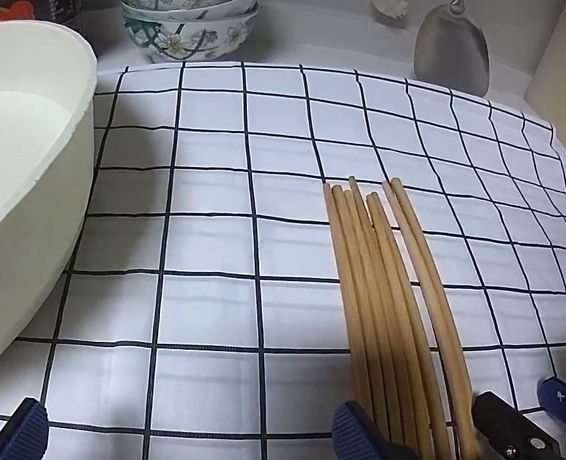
Along the viewing direction, how far away is pixel x=63, y=383? Measure in centimetres. 14.2
For this image, is pixel x=209, y=204 less than 10 cm away from the camera? (Y/N) N.
the camera and pixel x=404, y=240 more than 10 cm apart? (Y/N) Y.
Estimate depth: pixel x=452, y=110. Measure in centimetres. 34.0
Is pixel x=267, y=25 or is pixel x=275, y=408 the farther one from the camera? pixel x=267, y=25
How much distance separates the camera from pixel x=229, y=102? Measure in centimetres. 28.5
How far does pixel x=229, y=102 sit from pixel x=404, y=240? Measure in centimetres. 15.5
